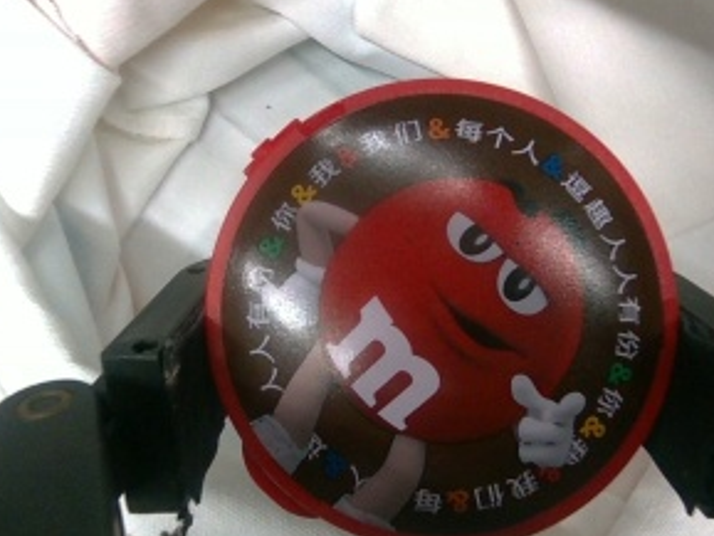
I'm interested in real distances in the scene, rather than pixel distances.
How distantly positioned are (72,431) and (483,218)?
0.059 m

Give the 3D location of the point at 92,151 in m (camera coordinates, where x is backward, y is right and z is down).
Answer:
(-0.174, -0.085, -0.037)

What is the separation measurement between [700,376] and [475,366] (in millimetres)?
31

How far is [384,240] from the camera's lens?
80 mm

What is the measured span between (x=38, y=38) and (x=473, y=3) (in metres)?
0.136

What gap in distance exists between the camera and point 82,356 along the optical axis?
148 mm

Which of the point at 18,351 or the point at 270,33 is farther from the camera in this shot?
the point at 270,33

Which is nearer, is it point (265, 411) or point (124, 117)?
point (265, 411)

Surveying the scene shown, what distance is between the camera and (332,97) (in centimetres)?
20.7

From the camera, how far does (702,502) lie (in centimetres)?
7.2

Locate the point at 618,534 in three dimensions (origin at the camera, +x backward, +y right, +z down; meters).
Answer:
(-0.158, 0.078, 0.080)

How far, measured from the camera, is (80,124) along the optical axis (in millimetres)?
153

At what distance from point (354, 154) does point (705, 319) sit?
0.056 metres

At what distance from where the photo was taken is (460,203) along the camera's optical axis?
0.079 m

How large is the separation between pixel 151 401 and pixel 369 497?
0.113 feet

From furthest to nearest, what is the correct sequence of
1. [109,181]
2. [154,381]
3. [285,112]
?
[285,112], [109,181], [154,381]

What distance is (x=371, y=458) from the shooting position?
0.263ft

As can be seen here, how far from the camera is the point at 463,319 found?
0.079m

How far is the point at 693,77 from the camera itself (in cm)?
14.8

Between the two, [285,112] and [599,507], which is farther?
[285,112]

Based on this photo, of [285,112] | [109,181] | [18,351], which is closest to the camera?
[18,351]

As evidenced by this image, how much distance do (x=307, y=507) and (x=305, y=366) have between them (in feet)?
0.068

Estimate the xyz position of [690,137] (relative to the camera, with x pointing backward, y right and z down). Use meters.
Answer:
(-0.154, 0.097, -0.038)
